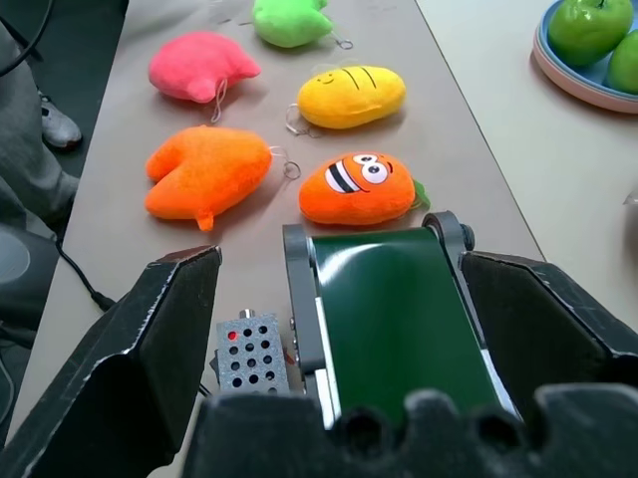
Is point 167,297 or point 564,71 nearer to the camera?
point 167,297

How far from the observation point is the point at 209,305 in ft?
0.301

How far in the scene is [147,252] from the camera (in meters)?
0.302

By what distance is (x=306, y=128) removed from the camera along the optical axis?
0.384 m

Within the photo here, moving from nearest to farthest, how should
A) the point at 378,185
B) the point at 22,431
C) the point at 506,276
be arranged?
the point at 22,431 → the point at 506,276 → the point at 378,185

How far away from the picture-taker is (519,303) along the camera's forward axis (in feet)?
0.252

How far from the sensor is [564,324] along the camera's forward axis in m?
0.065

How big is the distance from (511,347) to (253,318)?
0.190 m

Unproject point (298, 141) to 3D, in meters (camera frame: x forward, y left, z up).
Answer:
(0.374, 0.013, 0.089)

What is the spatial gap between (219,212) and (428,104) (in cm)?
25.3

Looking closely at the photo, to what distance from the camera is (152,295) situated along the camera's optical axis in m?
0.066

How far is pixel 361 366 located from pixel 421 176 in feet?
0.687

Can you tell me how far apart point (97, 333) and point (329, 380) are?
0.157 metres

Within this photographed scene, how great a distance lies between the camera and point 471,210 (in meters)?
0.340

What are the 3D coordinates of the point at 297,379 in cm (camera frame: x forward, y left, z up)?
(24.2, 0.9, -8.8)

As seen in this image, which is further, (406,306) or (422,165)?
(422,165)

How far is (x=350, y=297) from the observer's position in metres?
0.226

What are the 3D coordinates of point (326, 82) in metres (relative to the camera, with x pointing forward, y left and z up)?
(0.363, -0.013, 0.142)

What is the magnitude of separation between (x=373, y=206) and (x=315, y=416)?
25.9cm

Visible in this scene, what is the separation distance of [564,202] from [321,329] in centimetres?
27.1

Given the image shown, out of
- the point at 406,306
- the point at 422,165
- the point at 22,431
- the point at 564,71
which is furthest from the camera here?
the point at 564,71

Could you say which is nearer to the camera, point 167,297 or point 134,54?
point 167,297

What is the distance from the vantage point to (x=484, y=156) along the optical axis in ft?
1.240
